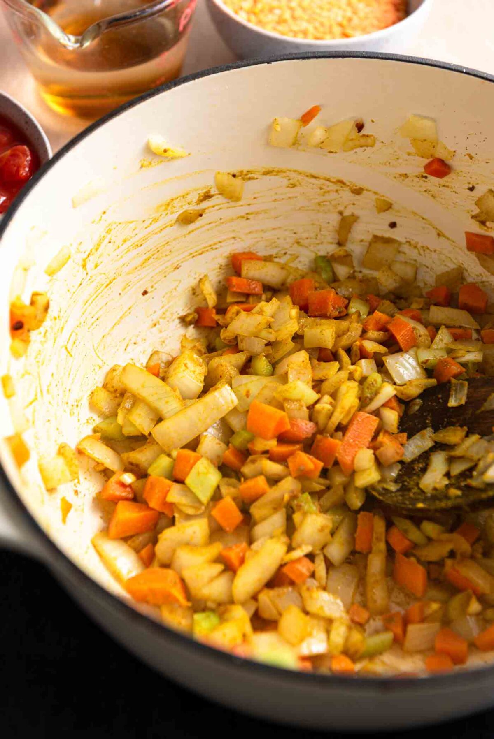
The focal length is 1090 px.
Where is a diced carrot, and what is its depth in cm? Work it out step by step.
Pixel: (157, 587)
Endpoints: (125, 583), (185, 590)
Size in the image = sqrt((185 - 125)^2 + (590 - 583)^2) = 60 px
Physical size: about 1.9 cm
Distance = focal length * physical size / size in the image = 1090 * 1.9 / 60 = 34.5 cm
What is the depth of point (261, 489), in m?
0.36
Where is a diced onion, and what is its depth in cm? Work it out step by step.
Pixel: (451, 317)
Endpoints: (429, 313), (478, 323)
Size in the image = sqrt((478 - 429)^2 + (323 - 313)^2) = 50 px
Physical size: about 1.8 cm
Distance = focal length * physical size / size in the image = 1090 * 1.8 / 50 = 39.2 cm
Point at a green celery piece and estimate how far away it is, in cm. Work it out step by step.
Pixel: (203, 480)
Endpoints: (204, 457), (204, 505)
Size in the image = 505 - 457 = 48 px
Physical size: about 1.6 cm
Distance = focal length * physical size / size in the image = 1090 * 1.6 / 48 = 36.3 cm
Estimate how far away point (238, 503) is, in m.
0.36
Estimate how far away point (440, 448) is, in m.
0.37
